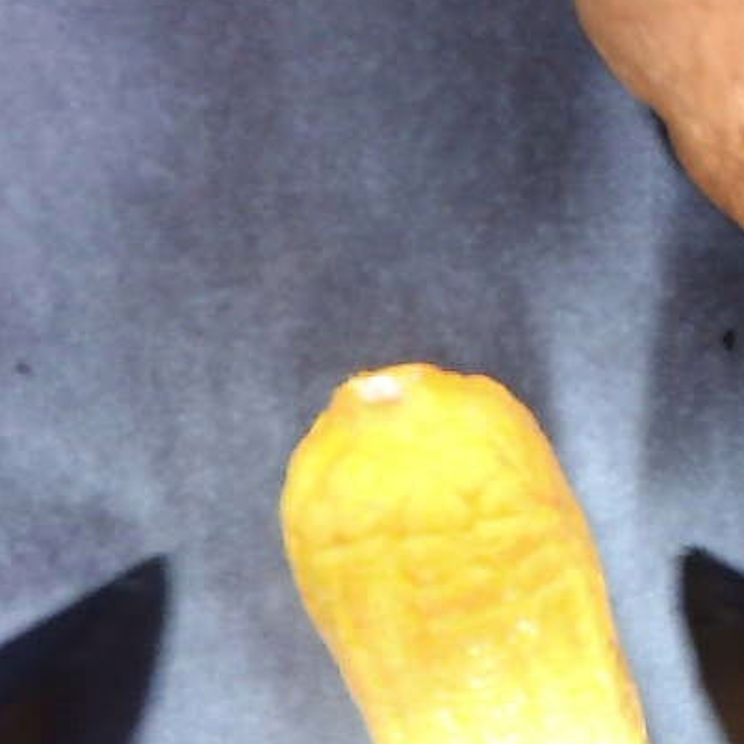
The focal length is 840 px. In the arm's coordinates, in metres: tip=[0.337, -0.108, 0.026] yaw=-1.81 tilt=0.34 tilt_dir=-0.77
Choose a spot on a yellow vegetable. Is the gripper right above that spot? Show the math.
Yellow vegetable: pixel (468, 613)
Going straight down, the gripper lands at: (425, 578)
Gap right in the picture ≈ 0.001 m
Gap up in the picture ≈ 0.002 m
Picture right, in the arm's axes = (cos(yaw), sin(yaw)) = (cos(-1.81), sin(-1.81)) = (-0.237, -0.972)
Picture up, in the arm's axes = (-sin(yaw), cos(yaw)) = (0.972, -0.237)
Move = gap right * picture right + gap up * picture up = 0.001 * (-0.237, -0.972) + 0.002 * (0.972, -0.237) = (0.002, -0.001) m
Target = tip + move = (0.337, -0.108) + (0.002, -0.001) = (0.339, -0.109) m
Length of the move = sqrt(0.002^2 + (-0.001)^2) = 0.002 m
Lined up (within 0.02 m)? 0.002 < 0.02, so yes
